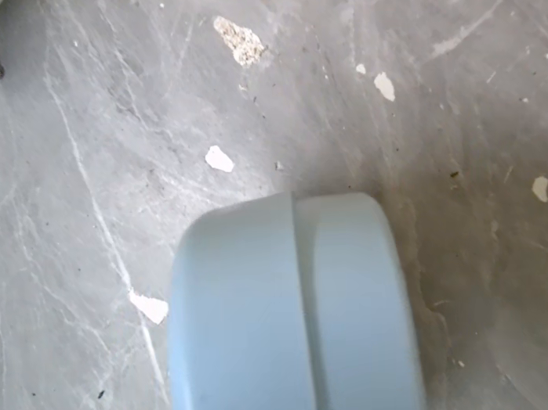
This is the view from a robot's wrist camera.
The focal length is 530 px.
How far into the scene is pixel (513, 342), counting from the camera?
It's roughly 15.3 centimeters from the lens.
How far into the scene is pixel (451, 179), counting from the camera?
It's roughly 15.6 centimeters from the lens.
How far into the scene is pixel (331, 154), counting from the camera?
It's roughly 16.6 centimeters from the lens.
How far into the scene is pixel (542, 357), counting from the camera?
It's roughly 15.1 centimeters from the lens.
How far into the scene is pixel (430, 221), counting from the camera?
It's roughly 15.8 centimeters from the lens.
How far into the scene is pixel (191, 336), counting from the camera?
It's roughly 8.5 centimeters from the lens.
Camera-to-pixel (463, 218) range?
15.5 centimeters or so.
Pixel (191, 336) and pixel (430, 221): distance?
9.6 centimeters or so.
